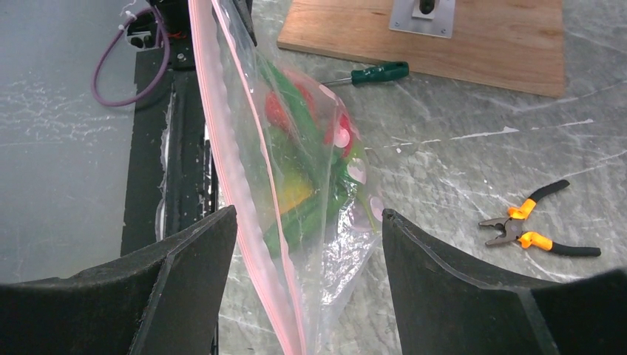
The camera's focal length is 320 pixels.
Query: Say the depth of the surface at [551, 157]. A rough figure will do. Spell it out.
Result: Four hundred thirty-nine millimetres.
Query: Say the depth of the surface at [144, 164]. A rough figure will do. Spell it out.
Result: Four hundred fifty millimetres.
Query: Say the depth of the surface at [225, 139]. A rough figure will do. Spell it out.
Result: One hundred fifty millimetres.
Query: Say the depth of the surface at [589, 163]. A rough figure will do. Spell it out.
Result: Four hundred thirty-five millimetres.
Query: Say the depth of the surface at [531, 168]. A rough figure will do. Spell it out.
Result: Four hundred thirty-four millimetres.
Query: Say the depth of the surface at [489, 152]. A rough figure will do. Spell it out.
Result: Four hundred forty-five millimetres.
